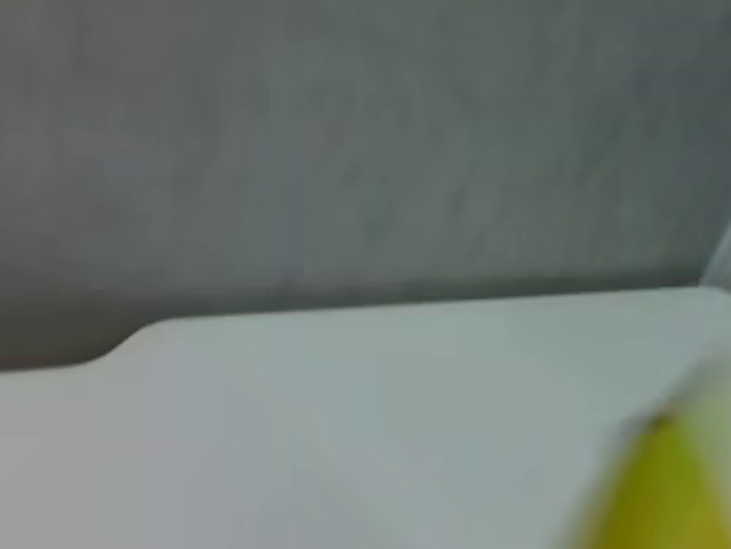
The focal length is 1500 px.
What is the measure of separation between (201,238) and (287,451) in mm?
95

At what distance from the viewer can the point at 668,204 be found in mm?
735

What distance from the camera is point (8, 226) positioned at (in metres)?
0.526

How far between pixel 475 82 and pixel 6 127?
196 mm

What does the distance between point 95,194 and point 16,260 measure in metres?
0.036

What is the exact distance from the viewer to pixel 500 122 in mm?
631

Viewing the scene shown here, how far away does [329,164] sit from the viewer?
0.591 meters

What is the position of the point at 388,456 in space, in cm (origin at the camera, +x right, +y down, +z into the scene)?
(0.9, 6.7, 55.3)

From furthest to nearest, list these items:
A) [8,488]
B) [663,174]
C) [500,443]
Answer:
[663,174] → [500,443] → [8,488]

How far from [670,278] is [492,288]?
0.127 m

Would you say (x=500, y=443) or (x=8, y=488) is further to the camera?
(x=500, y=443)

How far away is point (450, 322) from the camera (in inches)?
25.81

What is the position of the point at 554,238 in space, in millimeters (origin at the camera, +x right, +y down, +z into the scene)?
(89, -17, 701)

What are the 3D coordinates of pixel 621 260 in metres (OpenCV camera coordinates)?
(0.127, -0.007, 0.741)

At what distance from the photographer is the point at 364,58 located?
56.7 cm

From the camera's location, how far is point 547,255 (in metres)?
0.705

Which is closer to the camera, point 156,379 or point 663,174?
point 156,379

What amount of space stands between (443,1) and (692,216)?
9.42 inches

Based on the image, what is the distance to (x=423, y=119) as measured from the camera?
0.605 meters

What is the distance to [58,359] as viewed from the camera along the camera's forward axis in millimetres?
576

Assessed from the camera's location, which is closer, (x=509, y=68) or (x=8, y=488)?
(x=8, y=488)

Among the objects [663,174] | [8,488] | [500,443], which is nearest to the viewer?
[8,488]
